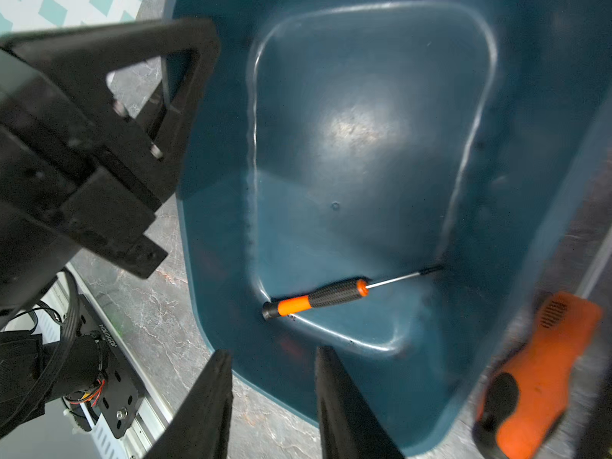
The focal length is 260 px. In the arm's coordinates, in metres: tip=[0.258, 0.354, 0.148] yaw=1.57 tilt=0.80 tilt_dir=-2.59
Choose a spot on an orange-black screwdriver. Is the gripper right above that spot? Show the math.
Orange-black screwdriver: at (319, 295)
Spot straight below the gripper: (347, 320)
Gap right in the picture ≈ -0.017 m
Gap up in the picture ≈ 0.018 m
Picture right, in the arm's axes = (cos(yaw), sin(yaw)) = (cos(1.57), sin(1.57)) = (0.001, 1.000)
Picture up, in the arm's axes = (-sin(yaw), cos(yaw)) = (-1.000, 0.001)
Move = gap right × picture right + gap up × picture up = -0.017 × (0.001, 1.000) + 0.018 × (-1.000, 0.001) = (-0.018, -0.017) m
Goal = tip + move = (0.258, 0.354) + (-0.018, -0.017) = (0.240, 0.337) m
Length of the move = √((-0.018)² + (-0.017)²) = 0.025 m
Lined up (within 0.02 m)? 0.025 ≥ 0.02, so no
